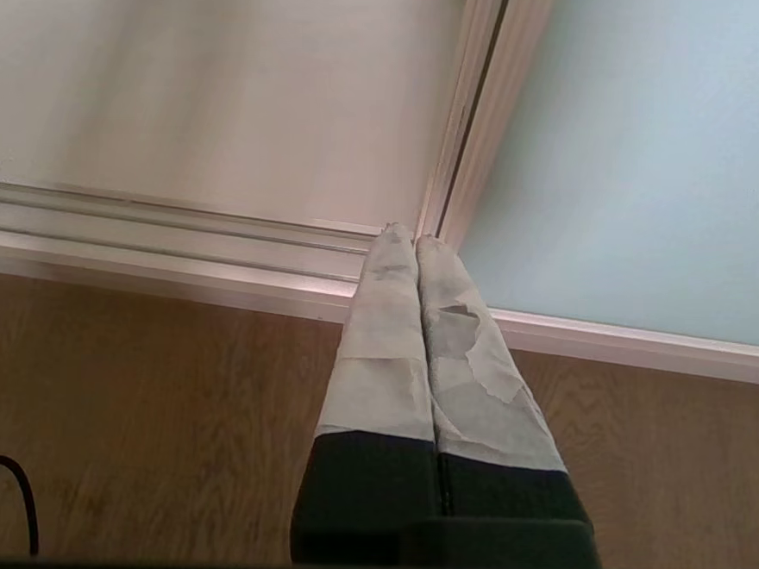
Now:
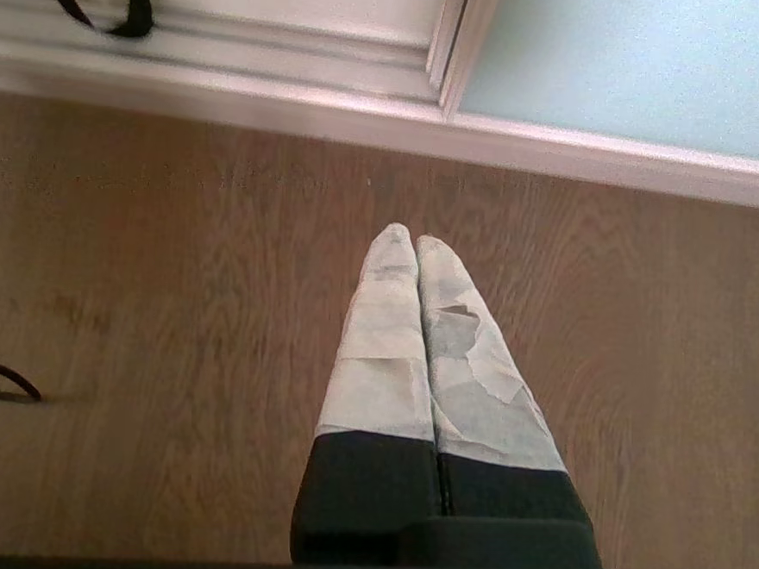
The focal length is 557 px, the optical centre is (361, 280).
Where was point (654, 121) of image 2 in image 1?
[619, 310]
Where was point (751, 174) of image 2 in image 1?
[716, 353]
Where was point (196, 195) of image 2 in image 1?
[197, 374]
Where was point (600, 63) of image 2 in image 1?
[564, 268]
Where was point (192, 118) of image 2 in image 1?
[197, 301]
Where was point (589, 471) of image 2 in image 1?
out of view
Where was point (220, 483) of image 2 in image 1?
out of view
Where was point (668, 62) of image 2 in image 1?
[623, 268]
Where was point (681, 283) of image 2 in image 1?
[665, 456]
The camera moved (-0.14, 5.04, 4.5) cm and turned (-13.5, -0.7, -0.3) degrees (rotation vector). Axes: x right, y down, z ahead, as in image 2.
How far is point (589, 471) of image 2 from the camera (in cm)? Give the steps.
Same point in image 1: out of view, so can't triangulate
Depth ≈ 60.0 cm
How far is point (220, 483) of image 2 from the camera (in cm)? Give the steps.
Same point in image 1: out of view, so can't triangulate
Depth ≈ 56.9 cm
